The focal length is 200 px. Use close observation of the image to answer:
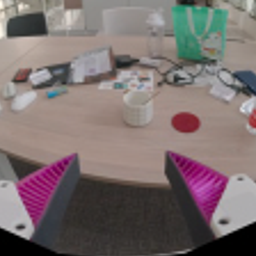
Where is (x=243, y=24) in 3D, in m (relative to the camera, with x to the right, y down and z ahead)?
(2.403, -1.943, 3.148)

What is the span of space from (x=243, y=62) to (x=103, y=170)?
0.862 m

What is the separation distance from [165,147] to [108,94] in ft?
0.999

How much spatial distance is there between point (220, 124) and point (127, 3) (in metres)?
2.897

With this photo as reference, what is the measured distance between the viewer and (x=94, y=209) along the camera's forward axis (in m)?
1.290

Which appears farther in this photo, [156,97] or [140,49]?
[140,49]

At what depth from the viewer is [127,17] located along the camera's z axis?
4.104ft

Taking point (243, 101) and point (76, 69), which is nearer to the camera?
point (243, 101)

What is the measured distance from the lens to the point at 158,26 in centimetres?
78.8

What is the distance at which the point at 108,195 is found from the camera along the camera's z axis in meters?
1.368

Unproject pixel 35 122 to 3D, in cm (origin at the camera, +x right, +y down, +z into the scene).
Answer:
(-30.2, -0.6, 61.0)

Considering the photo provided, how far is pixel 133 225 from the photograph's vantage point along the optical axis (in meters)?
1.199

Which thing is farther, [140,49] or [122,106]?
[140,49]

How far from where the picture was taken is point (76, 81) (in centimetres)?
76.9

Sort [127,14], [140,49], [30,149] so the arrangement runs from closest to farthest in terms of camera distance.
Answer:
[30,149], [140,49], [127,14]

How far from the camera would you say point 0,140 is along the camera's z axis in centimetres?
54.4

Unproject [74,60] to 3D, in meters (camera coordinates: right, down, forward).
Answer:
(-0.265, -0.323, 0.914)

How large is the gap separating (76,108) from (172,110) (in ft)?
1.047

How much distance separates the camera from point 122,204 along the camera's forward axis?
131.5 centimetres

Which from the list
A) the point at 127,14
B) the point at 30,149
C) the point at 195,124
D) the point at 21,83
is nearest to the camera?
the point at 30,149

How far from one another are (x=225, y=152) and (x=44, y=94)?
65.6cm

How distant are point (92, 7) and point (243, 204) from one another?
341.0 centimetres

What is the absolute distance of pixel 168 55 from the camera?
0.932 m
